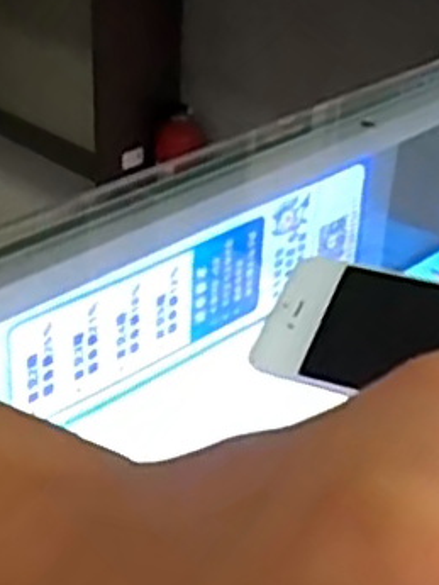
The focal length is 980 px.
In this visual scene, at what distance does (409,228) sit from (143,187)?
0.762ft

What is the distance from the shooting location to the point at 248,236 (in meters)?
0.476

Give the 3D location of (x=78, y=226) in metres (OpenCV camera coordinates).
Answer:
(-0.056, -0.026, 0.392)

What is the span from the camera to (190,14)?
2.061m

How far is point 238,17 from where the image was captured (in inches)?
76.66

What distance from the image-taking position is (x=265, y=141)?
1.534ft

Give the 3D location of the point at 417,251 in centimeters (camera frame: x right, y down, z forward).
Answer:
(12.0, -2.6, 61.4)

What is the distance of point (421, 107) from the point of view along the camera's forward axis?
1.715ft

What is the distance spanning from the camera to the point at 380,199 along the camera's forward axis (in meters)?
0.565

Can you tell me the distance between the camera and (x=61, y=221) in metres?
0.389

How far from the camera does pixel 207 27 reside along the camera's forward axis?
201.5 cm

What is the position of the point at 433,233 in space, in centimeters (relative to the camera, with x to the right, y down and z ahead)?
(13.0, -3.7, 61.6)

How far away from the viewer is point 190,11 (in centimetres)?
205.3
